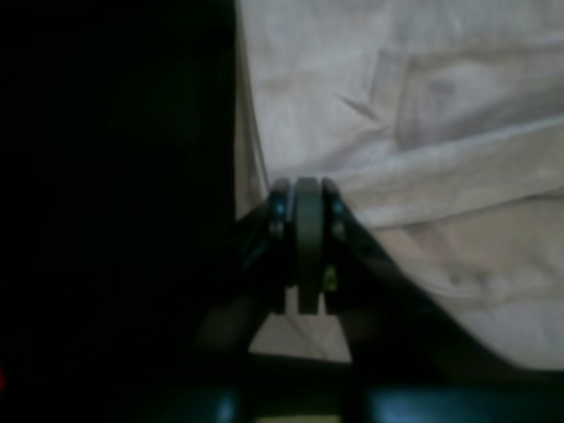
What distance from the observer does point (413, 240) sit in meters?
0.15

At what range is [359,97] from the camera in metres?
0.15

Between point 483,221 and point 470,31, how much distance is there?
0.09 m

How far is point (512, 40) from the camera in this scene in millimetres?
136

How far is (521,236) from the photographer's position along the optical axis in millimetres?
144

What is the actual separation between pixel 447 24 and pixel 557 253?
0.387 ft

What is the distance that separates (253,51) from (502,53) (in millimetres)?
114

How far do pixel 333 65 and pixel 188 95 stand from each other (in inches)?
2.91

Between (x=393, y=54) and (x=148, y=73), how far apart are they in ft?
0.40

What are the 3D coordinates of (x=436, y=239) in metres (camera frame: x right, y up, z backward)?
(0.075, -0.014, -0.150)

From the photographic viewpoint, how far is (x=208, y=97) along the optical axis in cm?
16.3

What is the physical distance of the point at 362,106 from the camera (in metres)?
0.15

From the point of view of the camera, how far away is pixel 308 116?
0.15 m

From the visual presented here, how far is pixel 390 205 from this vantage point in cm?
14.3

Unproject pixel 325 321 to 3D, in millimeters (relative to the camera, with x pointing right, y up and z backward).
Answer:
(21, -53, -153)

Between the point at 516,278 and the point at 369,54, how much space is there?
0.13 meters

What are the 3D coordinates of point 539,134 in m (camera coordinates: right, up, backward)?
(0.111, 0.033, -0.130)

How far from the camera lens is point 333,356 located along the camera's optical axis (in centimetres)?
15.5
